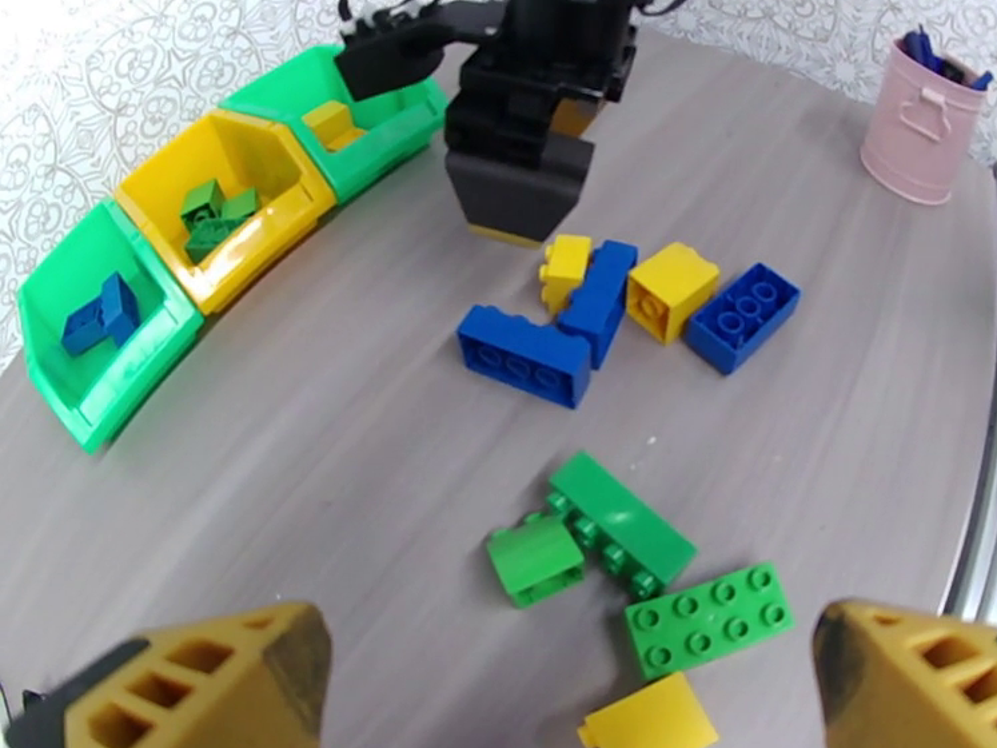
> Which way does the blue eight-stud brick at (742, 317) slide in the picture if it's pulled away from the pink cup, right or left?
left
> Sliding the pink cup straight sideways in the image until it meets the small green block at (534, 560), which direction would it travel: right or left?
left
> If the camera were pointing due south, would the small green block at (534, 560) be east or west of the blue eight-stud brick at (742, 317)?
east
> To keep the green eight-stud brick at (709, 619) in view, which half of the photo should you cover, the left or right?
left
> If the gripper slid straight sideways into the yellow block at (672, 290), which side of the yellow block at (672, 290), as the camera sees it, would take the hit, right or left?
left
> Is the left half of the image free of the yellow bin at (260, 258)?
no
